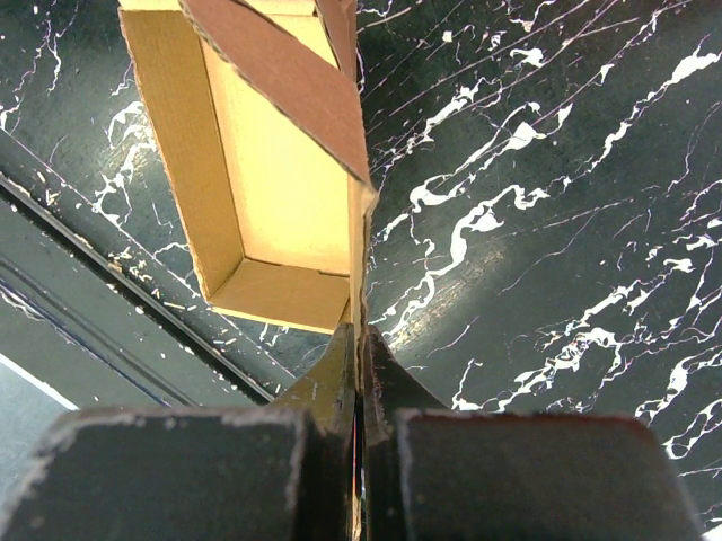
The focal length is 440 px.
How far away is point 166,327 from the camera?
1.176ft

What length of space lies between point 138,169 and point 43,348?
0.182m

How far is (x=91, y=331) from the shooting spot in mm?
359

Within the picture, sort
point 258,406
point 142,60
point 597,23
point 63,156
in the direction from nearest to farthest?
1. point 258,406
2. point 142,60
3. point 597,23
4. point 63,156

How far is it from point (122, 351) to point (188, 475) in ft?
1.274

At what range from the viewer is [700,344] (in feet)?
1.146

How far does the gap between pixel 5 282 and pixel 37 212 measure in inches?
2.64

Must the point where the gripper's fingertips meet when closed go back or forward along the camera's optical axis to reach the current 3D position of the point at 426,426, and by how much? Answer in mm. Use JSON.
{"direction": "back", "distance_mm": 109}

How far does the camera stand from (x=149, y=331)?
14.14 inches

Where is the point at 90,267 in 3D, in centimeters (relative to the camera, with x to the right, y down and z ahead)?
(-21.3, -0.6, 34.0)

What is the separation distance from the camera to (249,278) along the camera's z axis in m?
0.312

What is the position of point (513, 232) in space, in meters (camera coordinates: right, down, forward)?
(0.107, -0.031, 0.319)

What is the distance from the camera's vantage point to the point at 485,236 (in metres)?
0.321

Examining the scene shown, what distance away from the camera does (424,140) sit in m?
0.297

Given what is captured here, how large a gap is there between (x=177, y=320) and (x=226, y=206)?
125 mm

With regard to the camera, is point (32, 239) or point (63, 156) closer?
point (63, 156)

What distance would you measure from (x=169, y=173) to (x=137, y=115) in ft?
0.312

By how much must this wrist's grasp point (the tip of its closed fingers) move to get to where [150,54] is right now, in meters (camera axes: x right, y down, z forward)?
(-0.099, -0.123, 0.056)

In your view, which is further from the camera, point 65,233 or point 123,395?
point 123,395

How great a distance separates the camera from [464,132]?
11.59 inches

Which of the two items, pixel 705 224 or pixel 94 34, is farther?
pixel 705 224

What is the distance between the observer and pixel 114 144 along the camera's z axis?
30.4cm

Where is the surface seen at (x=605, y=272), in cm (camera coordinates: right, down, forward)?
(17.9, -0.2, 32.9)

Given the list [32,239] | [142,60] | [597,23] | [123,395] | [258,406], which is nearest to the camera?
[258,406]

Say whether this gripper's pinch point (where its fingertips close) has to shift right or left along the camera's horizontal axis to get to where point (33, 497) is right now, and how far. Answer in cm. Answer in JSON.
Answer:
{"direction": "left", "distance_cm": 2.1}

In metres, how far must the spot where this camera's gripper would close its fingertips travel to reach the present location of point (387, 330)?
0.206

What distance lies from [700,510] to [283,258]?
0.303m
